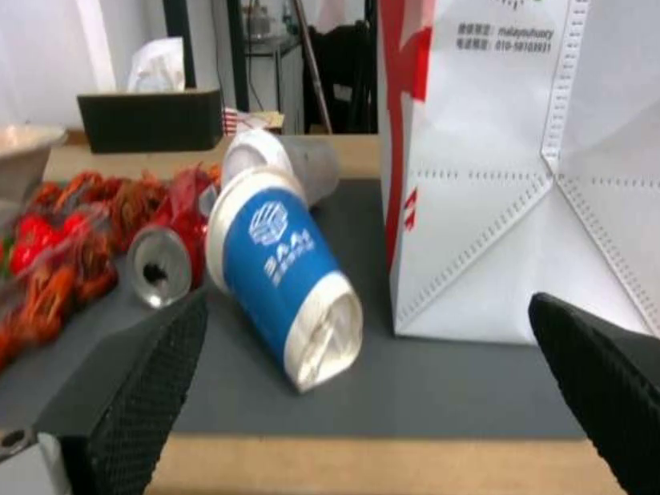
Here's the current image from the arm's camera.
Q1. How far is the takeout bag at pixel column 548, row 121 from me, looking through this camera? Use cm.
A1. 23.1 cm

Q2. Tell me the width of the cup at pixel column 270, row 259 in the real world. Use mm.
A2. 73 mm

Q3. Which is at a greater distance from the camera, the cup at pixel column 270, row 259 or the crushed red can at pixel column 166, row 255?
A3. the crushed red can

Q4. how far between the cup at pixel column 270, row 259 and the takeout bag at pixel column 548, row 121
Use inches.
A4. 7.2 in

